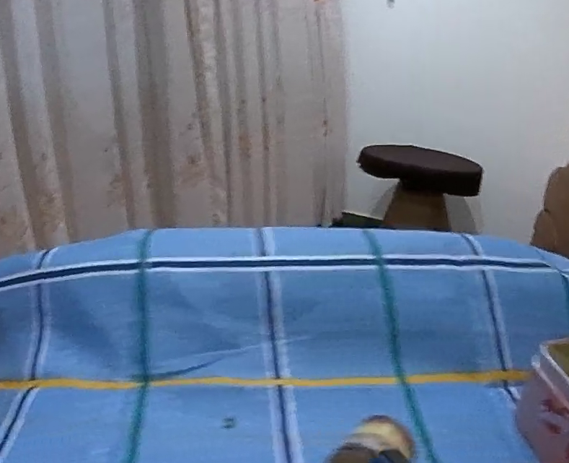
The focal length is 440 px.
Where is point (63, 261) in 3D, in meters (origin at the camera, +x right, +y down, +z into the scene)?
(-0.151, 0.017, 0.277)

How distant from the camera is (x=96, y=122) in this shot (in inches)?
39.85

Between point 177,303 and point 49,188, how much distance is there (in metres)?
0.816

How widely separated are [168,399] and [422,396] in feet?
0.492

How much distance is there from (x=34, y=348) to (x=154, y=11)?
1.124 metres

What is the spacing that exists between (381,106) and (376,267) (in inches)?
91.66

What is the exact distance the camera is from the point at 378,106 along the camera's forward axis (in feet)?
7.992

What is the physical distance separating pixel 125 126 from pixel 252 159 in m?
0.625

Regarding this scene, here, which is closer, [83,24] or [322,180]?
[83,24]

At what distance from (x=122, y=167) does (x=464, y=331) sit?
1038 mm

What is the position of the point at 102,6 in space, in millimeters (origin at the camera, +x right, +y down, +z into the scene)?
(-402, -586, 936)

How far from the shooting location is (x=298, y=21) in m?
1.889

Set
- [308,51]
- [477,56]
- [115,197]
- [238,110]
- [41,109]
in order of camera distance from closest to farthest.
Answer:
1. [41,109]
2. [115,197]
3. [238,110]
4. [308,51]
5. [477,56]

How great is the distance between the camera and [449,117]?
230.5 centimetres

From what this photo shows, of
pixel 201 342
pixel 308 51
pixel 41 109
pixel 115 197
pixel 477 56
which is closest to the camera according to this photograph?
pixel 201 342

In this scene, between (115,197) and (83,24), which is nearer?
(83,24)

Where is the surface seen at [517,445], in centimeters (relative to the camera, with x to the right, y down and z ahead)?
(14.3, 11.0, 21.0)

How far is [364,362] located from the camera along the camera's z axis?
25.9cm

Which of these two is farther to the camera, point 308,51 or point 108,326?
point 308,51

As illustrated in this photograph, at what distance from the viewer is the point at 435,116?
2.333 m

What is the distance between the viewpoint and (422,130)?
2.387 metres

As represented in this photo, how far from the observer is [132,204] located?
1.181 m

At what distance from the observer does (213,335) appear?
258mm
